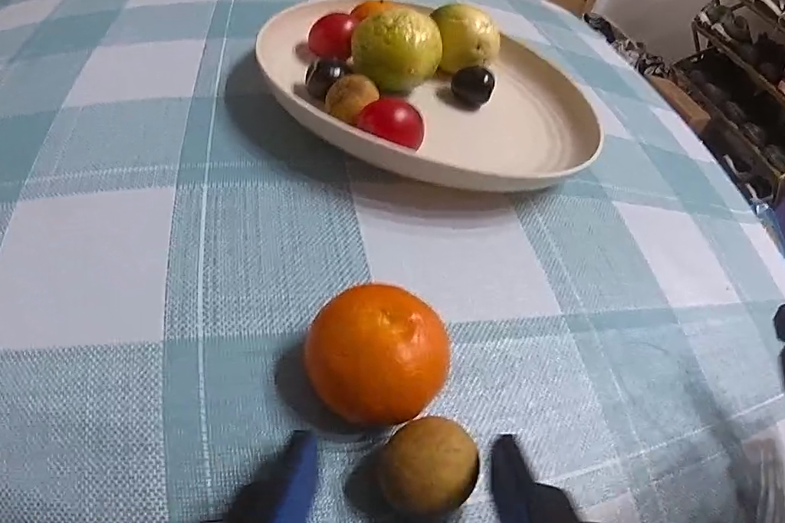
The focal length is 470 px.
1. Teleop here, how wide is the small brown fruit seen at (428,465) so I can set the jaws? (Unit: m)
0.029 metres
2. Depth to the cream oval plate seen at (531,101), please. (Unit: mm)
277 millimetres
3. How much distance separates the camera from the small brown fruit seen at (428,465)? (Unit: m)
0.114 metres
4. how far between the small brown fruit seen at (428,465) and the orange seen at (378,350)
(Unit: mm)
32 millimetres
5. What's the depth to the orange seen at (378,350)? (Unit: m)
0.121 metres
